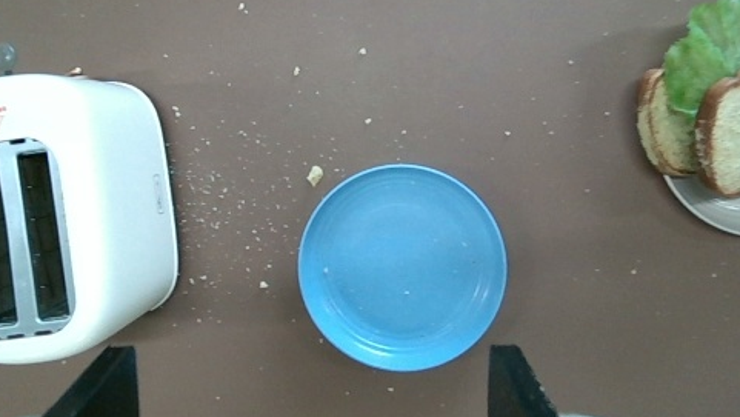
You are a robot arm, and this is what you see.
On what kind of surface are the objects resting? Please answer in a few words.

A plain brown surface with crumbs

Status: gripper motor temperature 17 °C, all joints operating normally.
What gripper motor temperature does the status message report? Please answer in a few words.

17 °C

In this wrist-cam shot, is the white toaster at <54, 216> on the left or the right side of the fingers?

left

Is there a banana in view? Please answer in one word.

No

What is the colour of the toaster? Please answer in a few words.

White

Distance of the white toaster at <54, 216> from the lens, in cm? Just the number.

46.3

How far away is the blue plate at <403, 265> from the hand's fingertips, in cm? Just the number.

42.9

